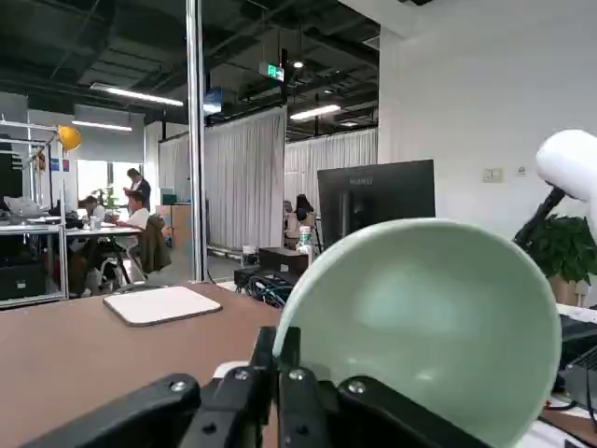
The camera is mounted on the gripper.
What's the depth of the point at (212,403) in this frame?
3.6 in.
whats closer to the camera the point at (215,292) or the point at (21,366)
The point at (21,366).
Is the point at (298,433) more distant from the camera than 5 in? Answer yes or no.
No.
